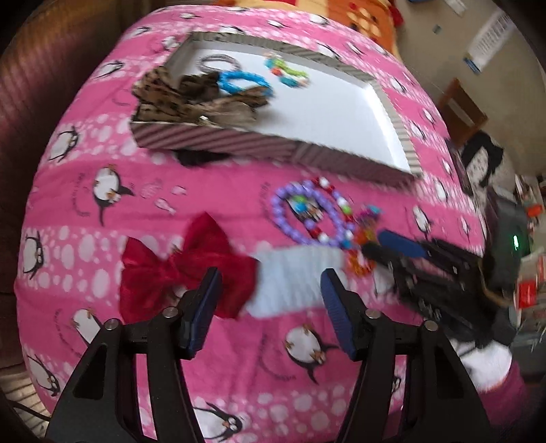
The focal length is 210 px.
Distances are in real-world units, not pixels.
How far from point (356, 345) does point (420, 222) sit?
0.261 m

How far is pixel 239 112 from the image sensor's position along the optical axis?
0.181m

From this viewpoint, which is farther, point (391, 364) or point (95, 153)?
point (95, 153)

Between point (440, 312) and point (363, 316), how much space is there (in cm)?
9.0

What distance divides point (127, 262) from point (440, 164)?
0.528 meters

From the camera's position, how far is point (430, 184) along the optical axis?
0.285 m

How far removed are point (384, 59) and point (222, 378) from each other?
27.23 inches

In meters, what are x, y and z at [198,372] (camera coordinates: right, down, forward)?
(-0.058, 0.120, 0.131)

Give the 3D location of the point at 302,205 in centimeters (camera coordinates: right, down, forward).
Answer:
(3.0, -1.7, 19.4)

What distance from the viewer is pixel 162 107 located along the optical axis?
0.473 ft

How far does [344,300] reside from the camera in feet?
0.288

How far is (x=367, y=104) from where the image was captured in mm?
296

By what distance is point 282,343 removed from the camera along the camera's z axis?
0.157m

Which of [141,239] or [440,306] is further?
[141,239]

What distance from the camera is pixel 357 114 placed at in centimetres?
27.3

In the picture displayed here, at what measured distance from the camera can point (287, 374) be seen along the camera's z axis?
148 mm

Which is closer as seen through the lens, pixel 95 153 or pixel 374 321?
pixel 374 321

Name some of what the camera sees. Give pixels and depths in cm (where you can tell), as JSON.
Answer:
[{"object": "red velvet bow", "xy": [184, 266], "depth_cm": 13.7}, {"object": "chevron-striped box", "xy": [273, 147], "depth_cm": 17.6}, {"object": "blue bead bracelet", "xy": [239, 80]}, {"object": "pink penguin-print blanket", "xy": [102, 245], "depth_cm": 13.6}, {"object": "leopard-print bow", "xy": [191, 99], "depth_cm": 17.8}, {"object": "pale fluffy scrunchie", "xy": [297, 273], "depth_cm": 14.4}]
